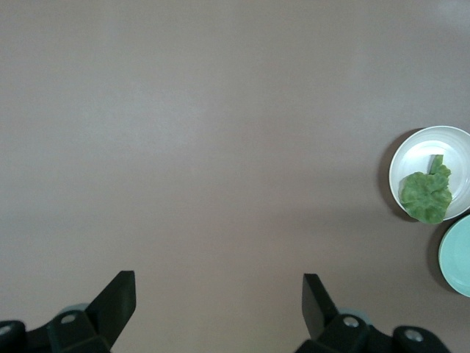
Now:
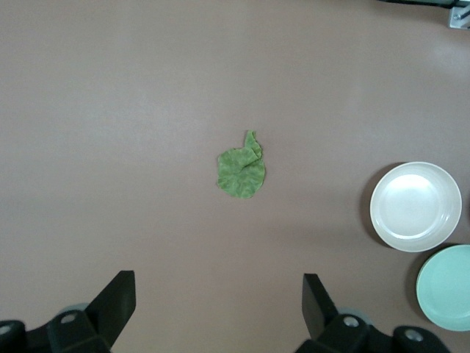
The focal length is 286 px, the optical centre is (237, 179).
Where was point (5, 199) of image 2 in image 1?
[11, 209]
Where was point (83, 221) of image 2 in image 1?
[90, 223]
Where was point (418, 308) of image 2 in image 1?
[442, 278]
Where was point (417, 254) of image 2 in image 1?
[440, 223]
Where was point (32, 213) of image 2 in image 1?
[39, 220]
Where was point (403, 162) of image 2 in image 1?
[417, 128]
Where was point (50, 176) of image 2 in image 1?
[52, 181]
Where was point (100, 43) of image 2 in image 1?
[86, 38]
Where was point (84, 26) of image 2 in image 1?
[67, 22]
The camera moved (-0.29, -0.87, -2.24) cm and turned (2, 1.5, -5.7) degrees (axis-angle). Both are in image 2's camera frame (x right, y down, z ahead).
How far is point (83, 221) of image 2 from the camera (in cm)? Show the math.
Match in image 1: (90, 223)
Lens distortion: small
With the camera's turn undone = (90, 223) rotated by (-2, -1.5, 5.7) degrees = (75, 218)
Shift in x = 75 − 83 = -8 px, too small to triangulate
Estimated depth ≈ 65.1 cm
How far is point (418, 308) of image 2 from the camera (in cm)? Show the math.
Match in image 1: (442, 278)
Lens distortion: small
With the camera's turn undone = (442, 278) rotated by (-2, -1.5, 5.7) degrees = (422, 307)
Shift in x = 422 − 418 = 4 px, too small to triangulate
Estimated depth ≈ 65.9 cm
